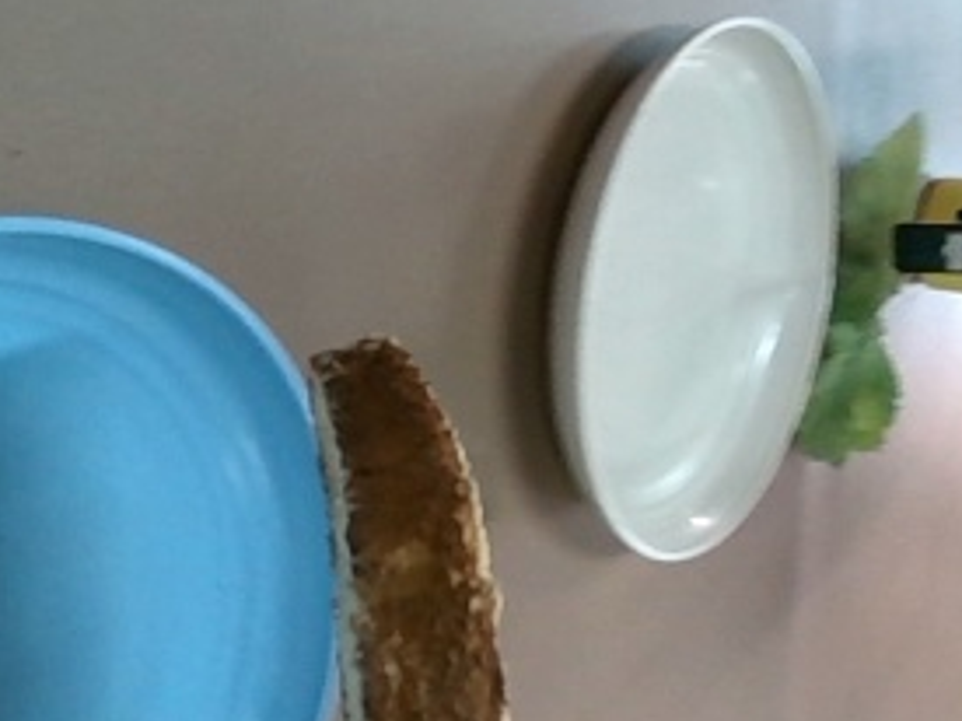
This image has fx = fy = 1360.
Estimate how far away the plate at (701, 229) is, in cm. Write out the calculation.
True size ≈ 20.3 cm
Opposite edges: (663, 559), (722, 23)
Size in pixels = √((722 − 663)² + (559 − 23)²) = 539 px
Distance from the camera = focal length × true size ÷ size in pixels = 1360 × 20.3 ÷ 539 = 51.2 cm
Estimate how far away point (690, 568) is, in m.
0.611
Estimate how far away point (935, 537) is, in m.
0.957
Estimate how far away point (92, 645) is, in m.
0.315
